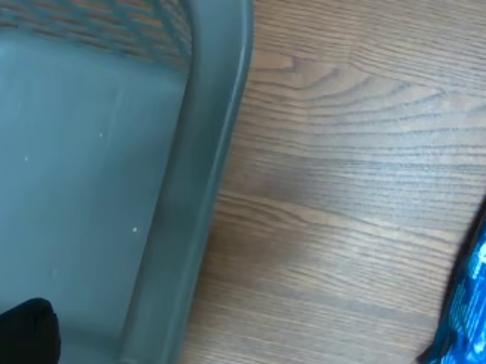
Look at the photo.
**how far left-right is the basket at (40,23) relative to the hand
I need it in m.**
0.202 left

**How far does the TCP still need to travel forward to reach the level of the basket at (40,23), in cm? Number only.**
30.3

